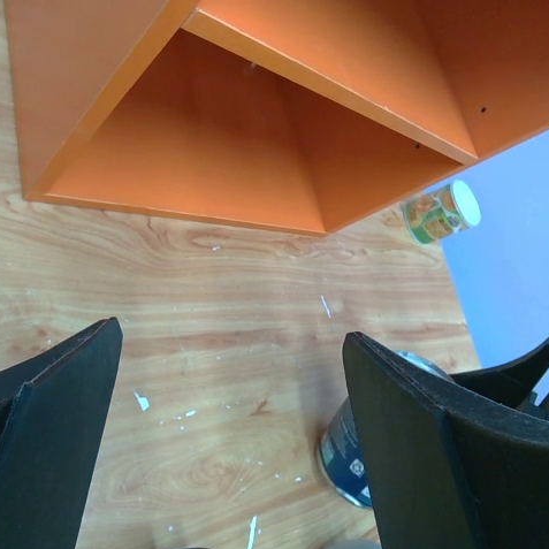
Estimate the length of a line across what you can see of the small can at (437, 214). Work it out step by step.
True size ~ 10.6 cm
Edge pixels: (407, 227), (474, 199)
Apparent size = sqrt((474 - 407)**2 + (227 - 199)**2) = 73 px
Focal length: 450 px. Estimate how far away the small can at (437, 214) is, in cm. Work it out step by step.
Depth = focal length * true size / apparent size = 450 * 10.6 / 73 = 65.3 cm
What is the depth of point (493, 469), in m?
0.062
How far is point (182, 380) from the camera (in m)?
0.348
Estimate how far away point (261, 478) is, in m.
0.367
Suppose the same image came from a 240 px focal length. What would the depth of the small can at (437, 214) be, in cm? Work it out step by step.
Depth = focal length * true size / apparent size = 240 * 10.6 / 73 = 34.8 cm
